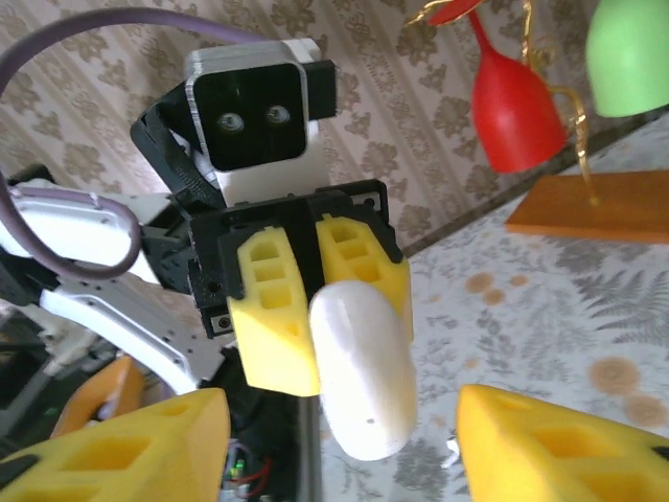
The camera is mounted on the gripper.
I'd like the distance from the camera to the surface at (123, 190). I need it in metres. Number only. 0.704
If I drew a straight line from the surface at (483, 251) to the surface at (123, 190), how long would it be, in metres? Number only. 0.608
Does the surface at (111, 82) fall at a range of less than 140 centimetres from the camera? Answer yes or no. yes
